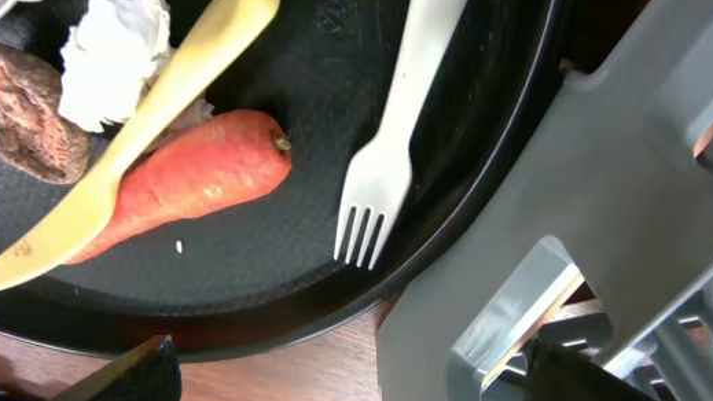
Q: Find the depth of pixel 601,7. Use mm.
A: 151 mm
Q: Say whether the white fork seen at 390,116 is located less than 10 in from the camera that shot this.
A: yes
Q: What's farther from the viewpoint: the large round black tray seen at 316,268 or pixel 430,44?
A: the large round black tray seen at 316,268
